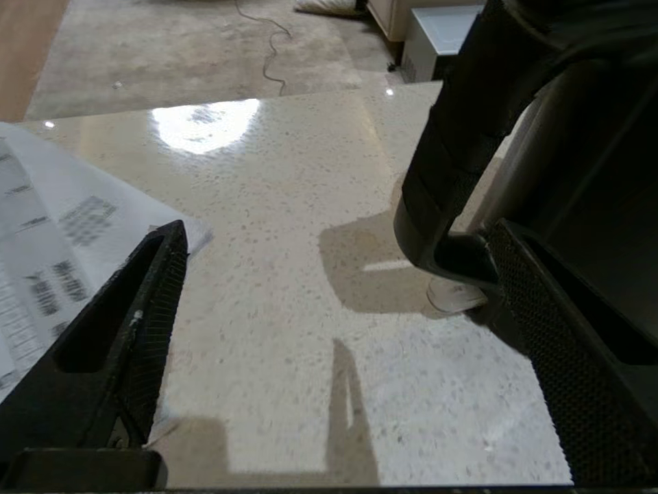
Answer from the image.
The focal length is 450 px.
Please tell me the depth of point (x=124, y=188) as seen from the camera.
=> Estimated at 32.5 centimetres.
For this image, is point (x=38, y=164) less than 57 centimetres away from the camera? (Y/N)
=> Y.
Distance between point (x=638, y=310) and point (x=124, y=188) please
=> Roughly 32.4 centimetres in a straight line.
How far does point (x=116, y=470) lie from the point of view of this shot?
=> 5.6 centimetres.
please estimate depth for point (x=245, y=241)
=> Depth: 30.4 centimetres.
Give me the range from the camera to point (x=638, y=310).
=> 20.3 centimetres.
